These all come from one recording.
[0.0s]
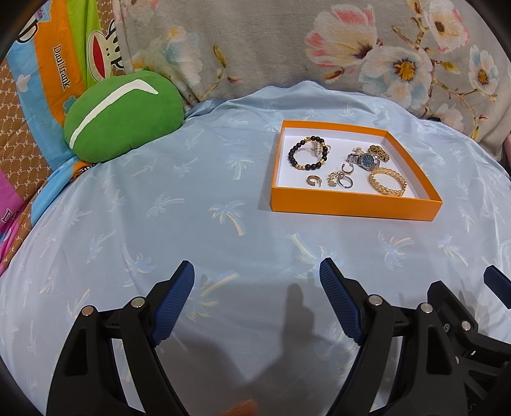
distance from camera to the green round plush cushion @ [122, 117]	358 mm
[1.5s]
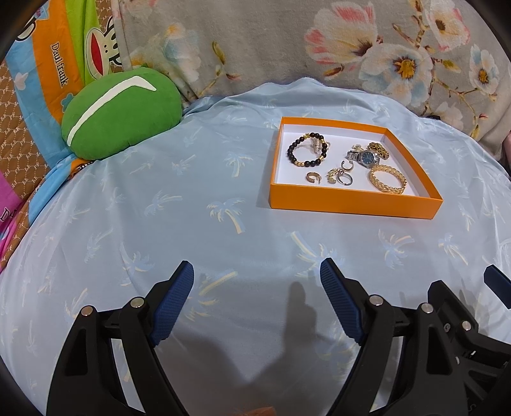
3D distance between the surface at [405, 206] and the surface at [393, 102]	342 mm
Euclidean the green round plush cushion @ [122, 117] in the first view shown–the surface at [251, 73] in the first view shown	341 mm
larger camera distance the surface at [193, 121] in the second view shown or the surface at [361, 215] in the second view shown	The surface at [193, 121] in the second view shown
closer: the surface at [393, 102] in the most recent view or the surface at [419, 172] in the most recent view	The surface at [419, 172] in the most recent view
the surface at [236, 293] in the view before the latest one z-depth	141 mm
